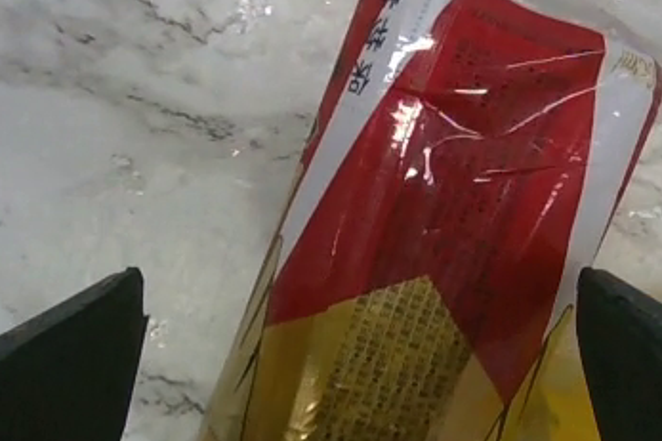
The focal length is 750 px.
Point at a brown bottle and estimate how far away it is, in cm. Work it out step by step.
Pixel: (437, 304)
Edge pixels: (258, 275), (537, 379)
Apparent span = √((537 − 258)² + (379 − 275)²) = 298 px
Actual span ≈ 6.2 cm
Distance = focal length × actual span ÷ apparent span = 750 × 6.2 ÷ 298 = 15.6 cm
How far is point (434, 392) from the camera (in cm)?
14.7
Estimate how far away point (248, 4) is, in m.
0.207
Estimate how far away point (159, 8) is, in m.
0.208
